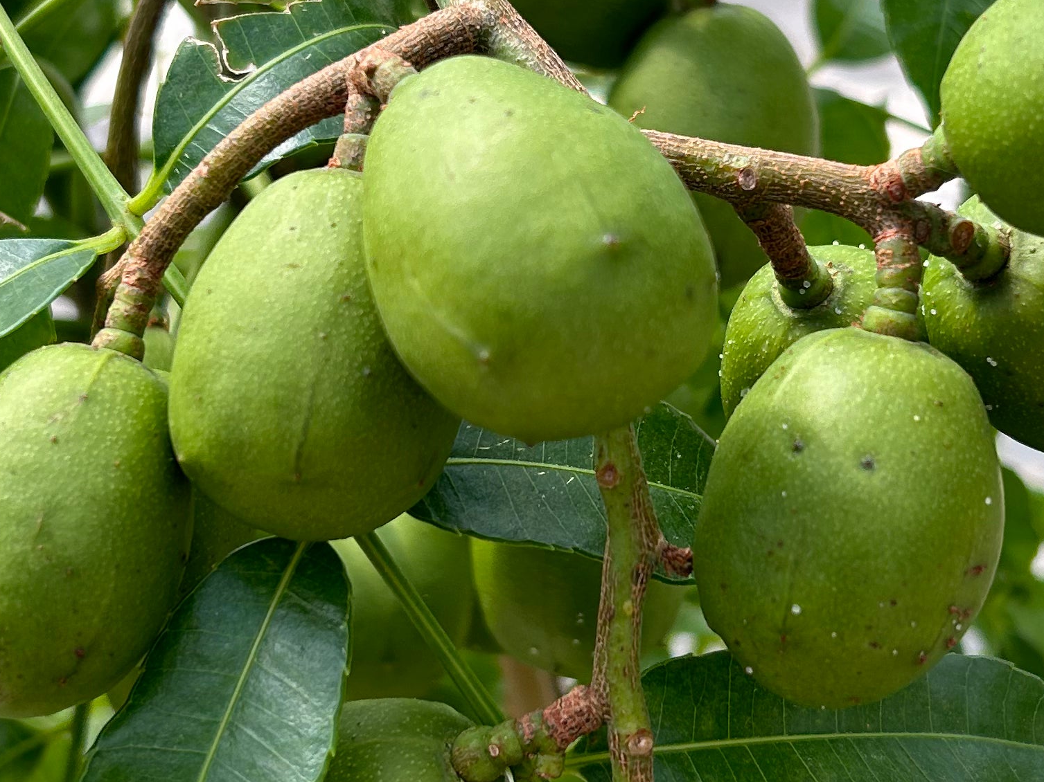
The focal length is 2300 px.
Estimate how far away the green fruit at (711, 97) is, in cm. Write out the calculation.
Opposite edges: (632, 51), (764, 258)
True size ≈ 5.2 cm
Size in the image = √((764 − 632)² + (258 − 51)²) = 246 px
Distance from the camera = focal length × true size ÷ size in the image = 2300 × 5.2 ÷ 246 = 48.6 cm
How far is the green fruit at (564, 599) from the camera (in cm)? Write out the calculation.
Opposite edges: (470, 543), (676, 618)
True size ≈ 4.5 cm
Size in the image = √((676 − 470)² + (618 − 543)²) = 219 px
Distance from the camera = focal length × true size ÷ size in the image = 2300 × 4.5 ÷ 219 = 47.3 cm
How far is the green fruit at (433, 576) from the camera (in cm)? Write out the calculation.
Opposite edges: (404, 514), (404, 696)
True size ≈ 3.5 cm
Size in the image = 696 − 514 = 182 px
Distance from the camera = focal length × true size ÷ size in the image = 2300 × 3.5 ÷ 182 = 44.2 cm
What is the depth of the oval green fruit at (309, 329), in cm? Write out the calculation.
Opposite edges: (315, 169), (315, 539)
True size ≈ 5.4 cm
Size in the image = 539 − 169 = 370 px
Distance from the camera = focal length × true size ÷ size in the image = 2300 × 5.4 ÷ 370 = 33.6 cm
